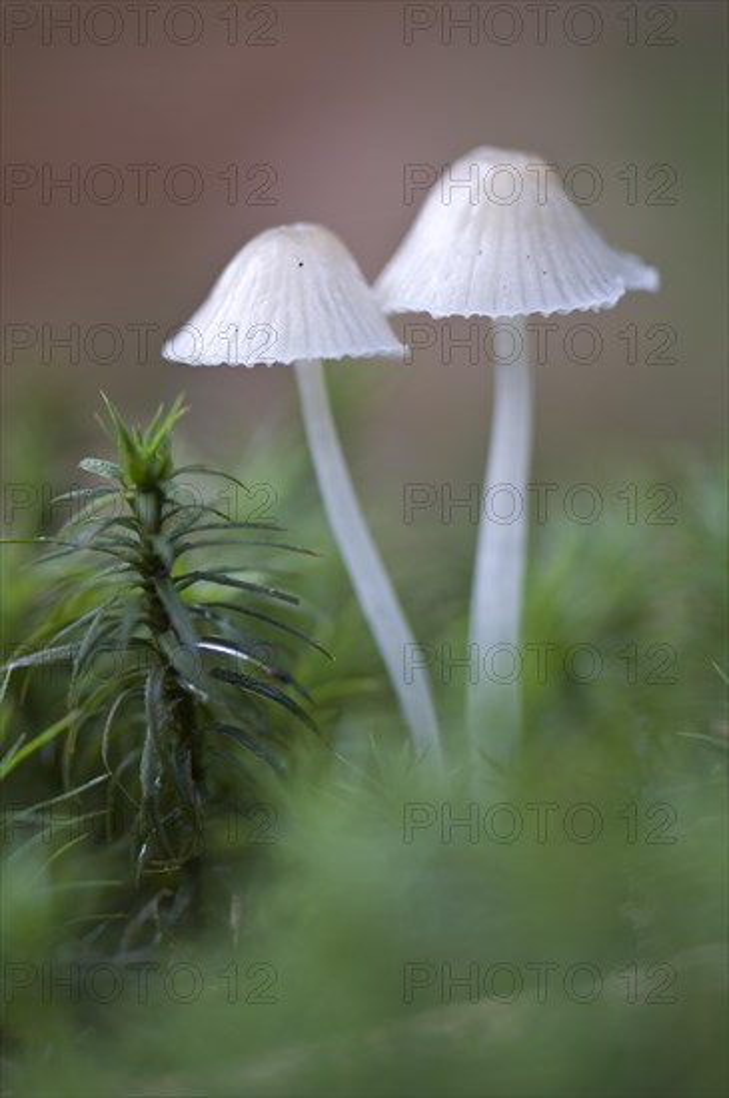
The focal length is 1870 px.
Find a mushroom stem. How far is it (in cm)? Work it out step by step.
Pixel: (500, 565)
Edge pixels: (492, 765), (520, 322)
Size in the image = sqrt((520 - 492)**2 + (765 - 322)**2) = 444 px
Real size ~ 3.8 cm
Distance = focal length * real size / size in the image = 1870 * 3.8 / 444 = 16.0 cm
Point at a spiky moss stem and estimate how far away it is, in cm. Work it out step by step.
Pixel: (170, 701)
Edge pixels: (146, 490), (198, 921)
Size in the image = sqrt((198 - 146)**2 + (921 - 490)**2) = 434 px
Real size ~ 3.1 cm
Distance = focal length * real size / size in the image = 1870 * 3.1 / 434 = 13.4 cm
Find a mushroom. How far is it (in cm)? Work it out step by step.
Pixel: (502, 274)
Edge pixels: (496, 765), (508, 154)
Size in the image = sqrt((508 - 496)**2 + (765 - 154)**2) = 611 px
Real size ~ 4.9 cm
Distance = focal length * real size / size in the image = 1870 * 4.9 / 611 = 15.0 cm
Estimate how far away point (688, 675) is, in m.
0.156
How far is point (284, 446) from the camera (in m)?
0.196
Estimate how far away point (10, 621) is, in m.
0.155
